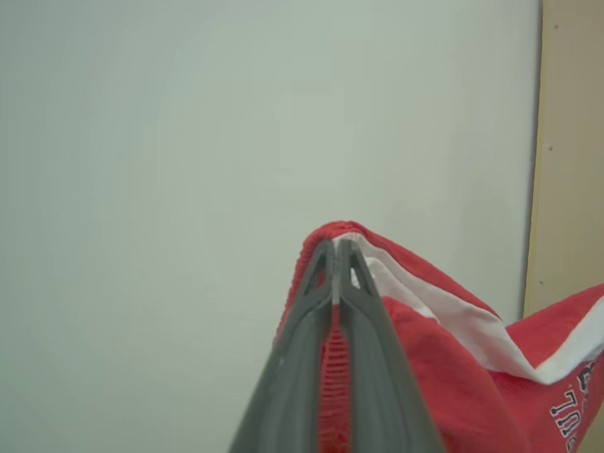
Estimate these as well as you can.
- pixel x=75, y=171 z distance from camera: 34.1 centimetres
- Euclidean the pale wall at x=181, y=157–pixel x=187, y=107: 6.0 centimetres
- measured depth of the pale wall at x=181, y=157: 38.1 centimetres
- d(pixel x=97, y=152, pixel x=127, y=313): 18.6 centimetres
- pixel x=127, y=313 observed depth: 37.8 centimetres
- pixel x=21, y=438 distance from pixel x=42, y=307: 14.5 centimetres
